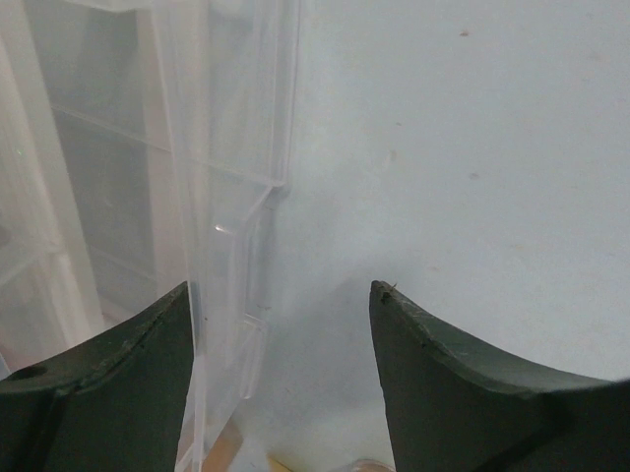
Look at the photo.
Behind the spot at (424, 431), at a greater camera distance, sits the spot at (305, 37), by 1.8 inches.
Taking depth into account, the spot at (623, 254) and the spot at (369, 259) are 3.3 inches apart.
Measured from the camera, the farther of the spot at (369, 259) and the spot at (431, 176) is the spot at (369, 259).
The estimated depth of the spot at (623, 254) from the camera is 5.3 inches.
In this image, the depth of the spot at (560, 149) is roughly 5.0 inches.
